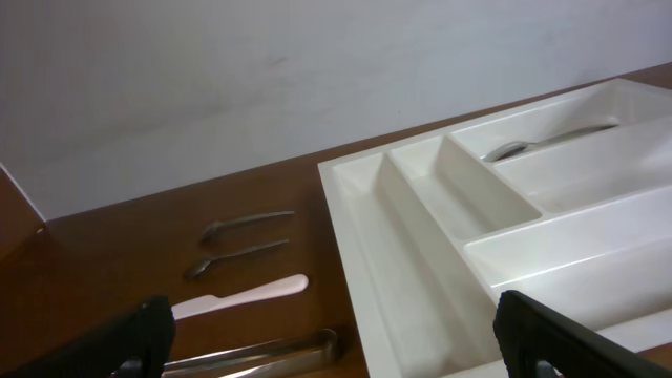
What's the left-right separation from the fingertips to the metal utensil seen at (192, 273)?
16.9 cm to the left.
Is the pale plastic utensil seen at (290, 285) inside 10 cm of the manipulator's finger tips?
No.
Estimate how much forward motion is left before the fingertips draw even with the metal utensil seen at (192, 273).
24.2 cm.
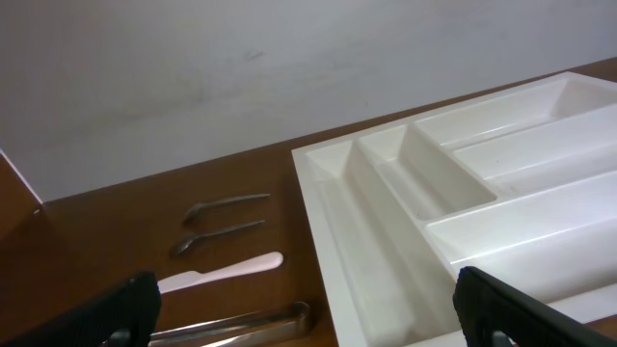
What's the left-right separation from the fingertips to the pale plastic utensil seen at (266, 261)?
4.7 cm to the left.
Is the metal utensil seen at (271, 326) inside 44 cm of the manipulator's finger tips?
Yes.
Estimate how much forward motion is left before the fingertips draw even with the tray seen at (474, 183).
20.2 cm.
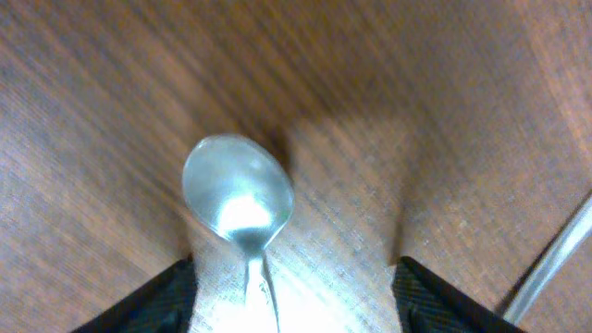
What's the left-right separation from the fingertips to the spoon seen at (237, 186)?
1.5 cm to the left.
